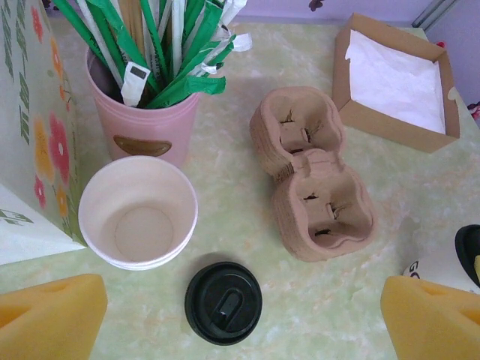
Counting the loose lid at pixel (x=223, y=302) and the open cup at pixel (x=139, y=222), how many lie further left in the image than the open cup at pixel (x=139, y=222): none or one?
None

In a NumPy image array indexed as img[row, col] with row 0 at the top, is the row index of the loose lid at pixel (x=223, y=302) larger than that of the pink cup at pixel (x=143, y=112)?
Yes

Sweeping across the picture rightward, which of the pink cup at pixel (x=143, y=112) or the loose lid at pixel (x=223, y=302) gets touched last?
The loose lid

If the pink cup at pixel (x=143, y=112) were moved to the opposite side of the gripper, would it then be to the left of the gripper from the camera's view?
No

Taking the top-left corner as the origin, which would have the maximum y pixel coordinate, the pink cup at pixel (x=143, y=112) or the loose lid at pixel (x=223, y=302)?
The loose lid

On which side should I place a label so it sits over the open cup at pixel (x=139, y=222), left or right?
Left

